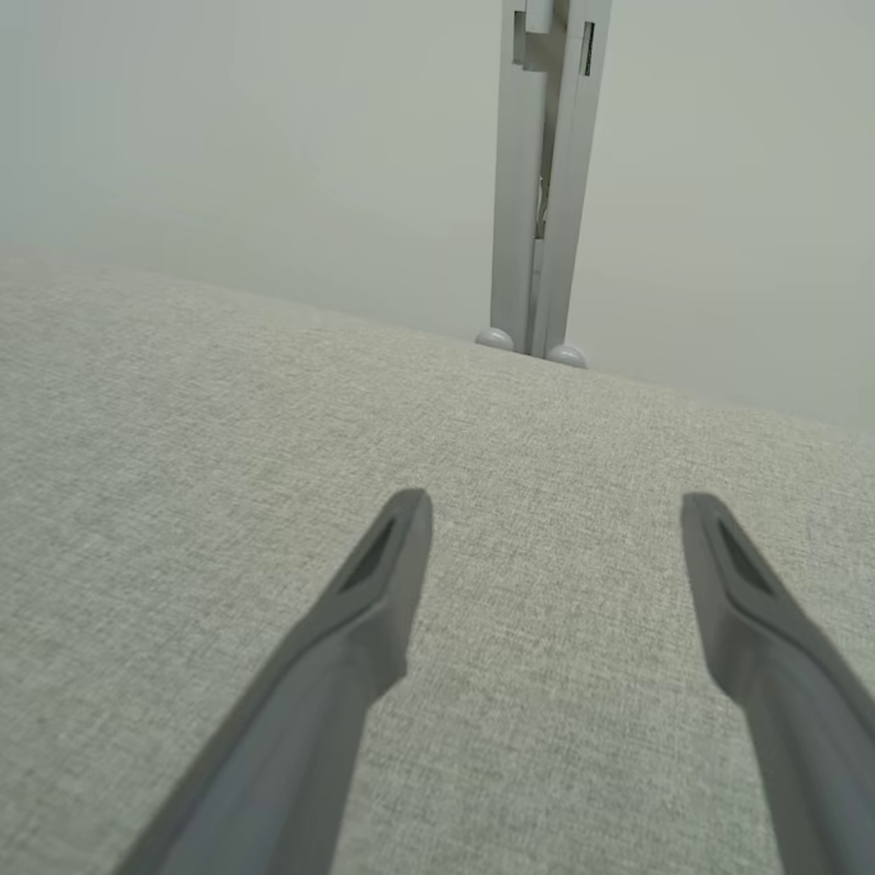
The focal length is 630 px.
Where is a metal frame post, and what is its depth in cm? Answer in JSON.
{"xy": [537, 179], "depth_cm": 54.6}
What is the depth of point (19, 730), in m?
0.129
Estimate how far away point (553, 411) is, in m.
0.262
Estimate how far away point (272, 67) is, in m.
0.546
